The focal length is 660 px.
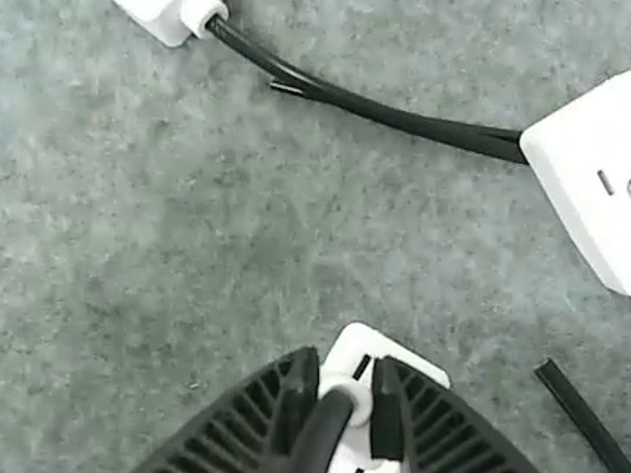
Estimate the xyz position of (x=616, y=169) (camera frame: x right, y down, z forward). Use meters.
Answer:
(0.071, -0.016, 0.153)

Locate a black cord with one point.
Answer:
(327, 430)

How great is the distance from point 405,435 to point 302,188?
10.1 cm

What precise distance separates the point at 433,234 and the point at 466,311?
0.023 metres

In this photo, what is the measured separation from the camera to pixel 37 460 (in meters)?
0.189

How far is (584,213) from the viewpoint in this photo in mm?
154

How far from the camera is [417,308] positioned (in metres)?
0.179

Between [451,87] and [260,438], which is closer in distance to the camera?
[260,438]

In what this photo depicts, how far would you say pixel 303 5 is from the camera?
0.207m

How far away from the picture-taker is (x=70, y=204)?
205 mm

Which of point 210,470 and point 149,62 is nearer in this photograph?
point 210,470

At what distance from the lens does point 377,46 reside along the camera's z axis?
0.655ft

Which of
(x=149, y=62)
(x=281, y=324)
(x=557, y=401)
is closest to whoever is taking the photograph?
(x=557, y=401)

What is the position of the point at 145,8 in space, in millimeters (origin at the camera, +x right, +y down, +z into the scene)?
(-46, -63, 193)

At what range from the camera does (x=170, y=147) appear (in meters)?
0.204

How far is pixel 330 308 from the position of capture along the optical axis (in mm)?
184

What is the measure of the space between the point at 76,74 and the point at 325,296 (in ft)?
0.341
